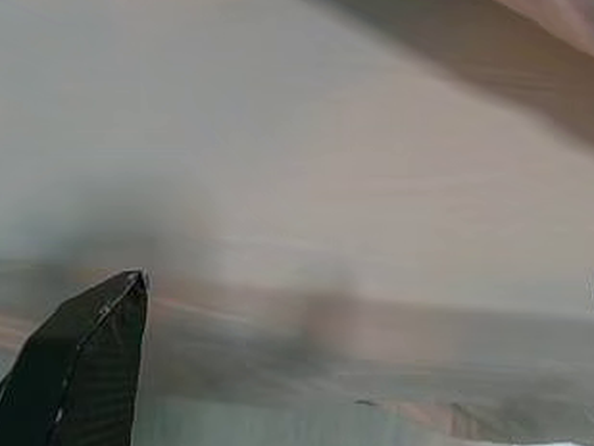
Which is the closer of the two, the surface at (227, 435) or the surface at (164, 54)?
surface at (164, 54)
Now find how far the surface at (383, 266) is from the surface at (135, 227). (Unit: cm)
10.3
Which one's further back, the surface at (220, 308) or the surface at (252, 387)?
surface at (252, 387)
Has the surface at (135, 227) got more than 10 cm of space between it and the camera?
yes
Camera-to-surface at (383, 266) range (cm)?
28.7
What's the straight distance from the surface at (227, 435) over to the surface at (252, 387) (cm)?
34.6
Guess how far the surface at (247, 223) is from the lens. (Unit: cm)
30.5
